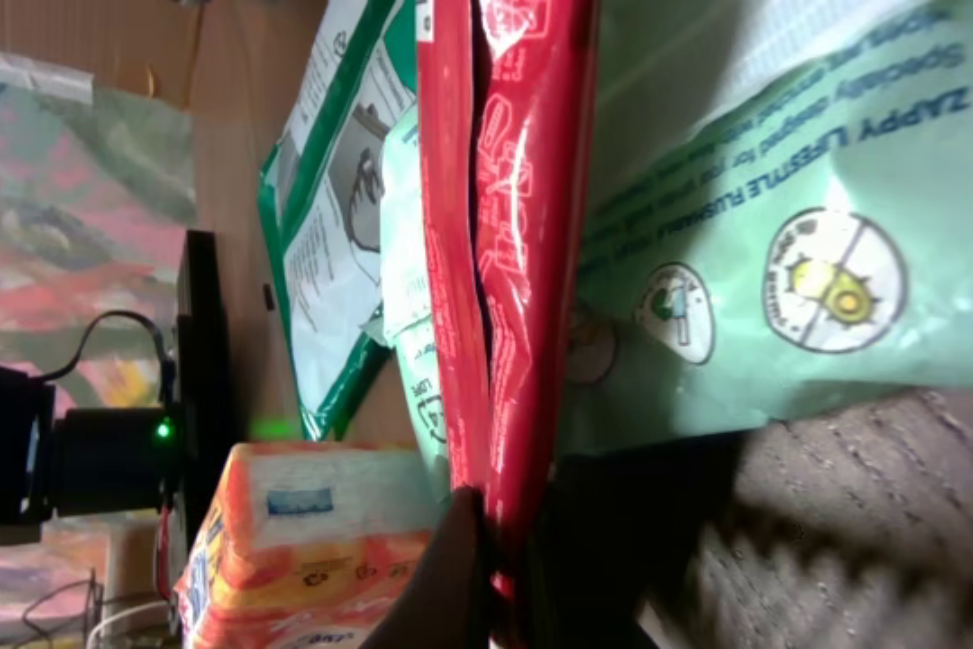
Measured sideways from the fingers, the position of the packet @ (323, 188) is 5.6 cm left.
Along where the gripper points, the separation between its tips and the packet @ (323, 188) is 11.6 cm.
In the gripper frame, the vertical correction needed to align with the packet @ (323, 188) is 3.2 cm up.
